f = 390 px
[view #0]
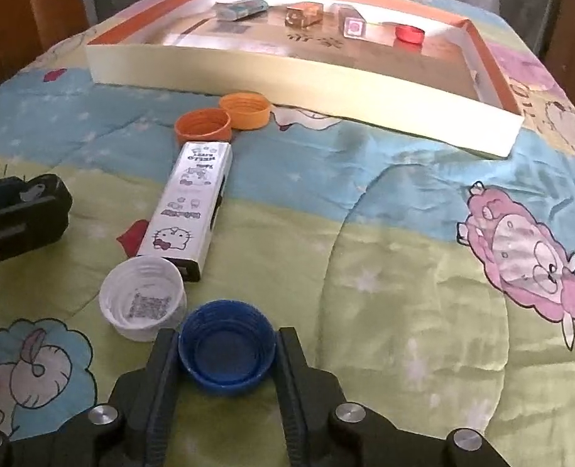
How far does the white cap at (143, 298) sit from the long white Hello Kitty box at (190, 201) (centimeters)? 4.7 centimetres
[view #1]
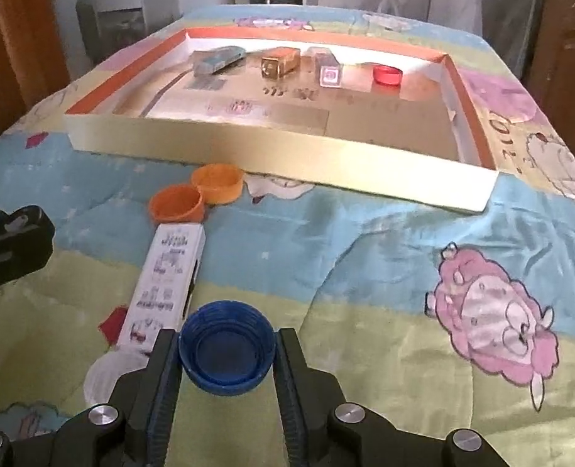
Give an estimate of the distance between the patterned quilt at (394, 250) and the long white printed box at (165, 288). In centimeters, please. 11.7 centimetres
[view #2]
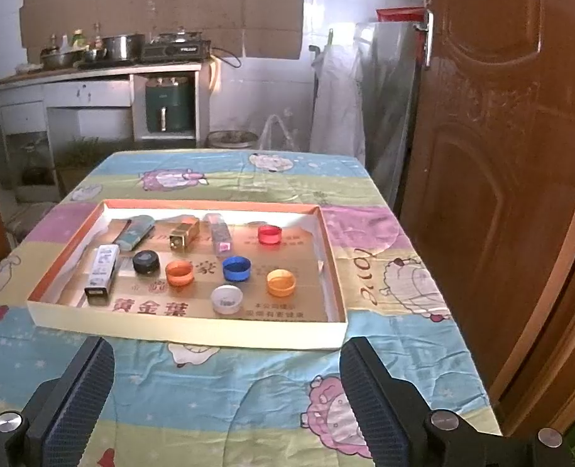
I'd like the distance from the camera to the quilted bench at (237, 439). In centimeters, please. 25.1 centimetres
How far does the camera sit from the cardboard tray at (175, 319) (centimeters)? 31.3 centimetres
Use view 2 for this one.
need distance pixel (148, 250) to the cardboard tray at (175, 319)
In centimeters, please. 13.6 centimetres
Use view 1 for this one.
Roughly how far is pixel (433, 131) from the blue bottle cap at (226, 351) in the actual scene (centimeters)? 25.0 centimetres
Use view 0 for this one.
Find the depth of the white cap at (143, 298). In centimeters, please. 13.2 centimetres
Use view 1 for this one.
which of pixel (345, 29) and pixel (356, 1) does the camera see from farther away Pixel (356, 1)
